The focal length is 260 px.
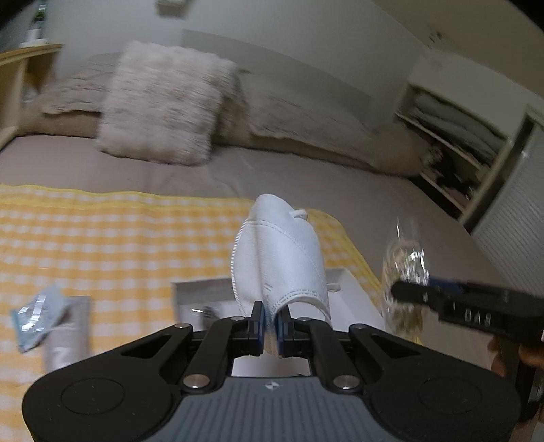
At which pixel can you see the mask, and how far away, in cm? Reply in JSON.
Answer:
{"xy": [281, 264], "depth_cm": 12.8}

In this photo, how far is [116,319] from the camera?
0.292m

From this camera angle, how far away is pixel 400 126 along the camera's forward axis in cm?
132.7

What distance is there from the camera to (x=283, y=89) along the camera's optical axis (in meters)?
0.970

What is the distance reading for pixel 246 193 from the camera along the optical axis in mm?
643

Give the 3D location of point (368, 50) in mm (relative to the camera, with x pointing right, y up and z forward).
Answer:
(556, 1119, 1048)

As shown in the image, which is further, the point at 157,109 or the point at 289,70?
the point at 289,70

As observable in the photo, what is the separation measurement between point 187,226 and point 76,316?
0.917ft

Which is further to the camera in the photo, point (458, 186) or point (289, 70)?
point (458, 186)

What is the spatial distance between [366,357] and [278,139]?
3.122 ft

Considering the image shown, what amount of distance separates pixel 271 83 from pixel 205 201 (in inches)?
29.68

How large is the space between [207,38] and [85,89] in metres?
0.597

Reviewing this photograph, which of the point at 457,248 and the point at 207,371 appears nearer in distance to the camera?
the point at 207,371

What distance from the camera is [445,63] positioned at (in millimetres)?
962

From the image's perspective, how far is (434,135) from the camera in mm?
1201

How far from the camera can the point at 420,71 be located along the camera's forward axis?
113.7 cm

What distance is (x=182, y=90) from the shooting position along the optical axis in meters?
0.573

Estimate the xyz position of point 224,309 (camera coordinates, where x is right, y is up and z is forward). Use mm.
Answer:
(-69, -95, 368)
